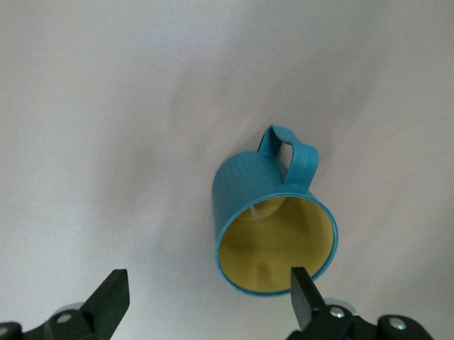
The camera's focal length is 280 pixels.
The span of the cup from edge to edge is 6 cm.
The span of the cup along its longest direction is 11 cm.
